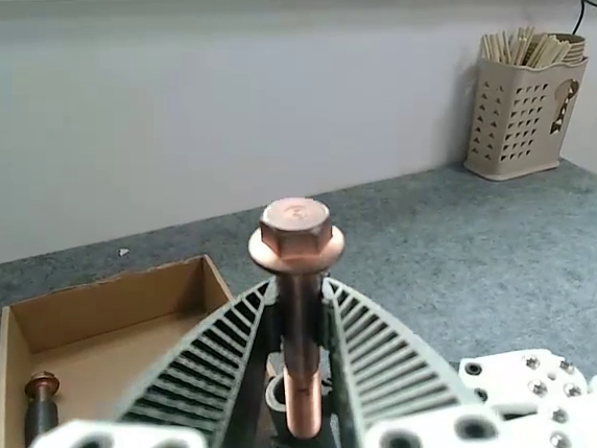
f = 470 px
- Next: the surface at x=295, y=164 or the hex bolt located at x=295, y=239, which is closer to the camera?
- the hex bolt located at x=295, y=239
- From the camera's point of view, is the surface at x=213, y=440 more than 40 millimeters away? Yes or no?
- yes
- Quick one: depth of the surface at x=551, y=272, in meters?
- 0.478 meters
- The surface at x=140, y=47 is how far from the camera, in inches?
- 17.4 inches
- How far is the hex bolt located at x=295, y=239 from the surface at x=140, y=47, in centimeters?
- 40.5 centimeters
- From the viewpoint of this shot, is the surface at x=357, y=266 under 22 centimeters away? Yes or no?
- no
